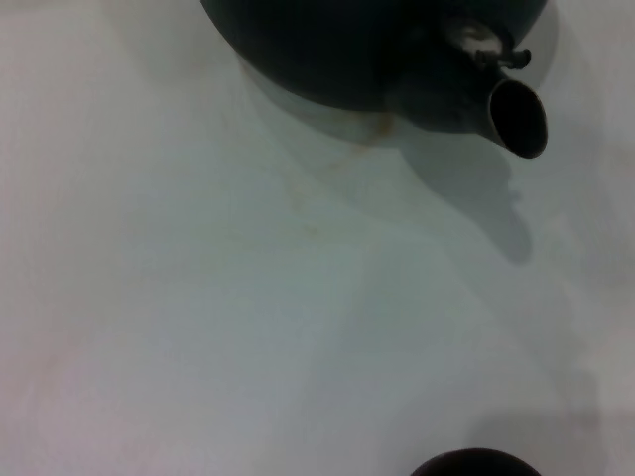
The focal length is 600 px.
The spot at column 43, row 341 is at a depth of 20.2 cm.
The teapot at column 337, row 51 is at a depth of 17.9 cm.
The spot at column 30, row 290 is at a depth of 20.7 cm.
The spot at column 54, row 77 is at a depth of 23.4 cm.
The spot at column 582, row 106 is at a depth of 24.7 cm.
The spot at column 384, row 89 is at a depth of 18.8 cm.
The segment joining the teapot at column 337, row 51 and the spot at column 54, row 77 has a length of 12.1 cm.
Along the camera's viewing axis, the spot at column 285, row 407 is 20.1 cm out.
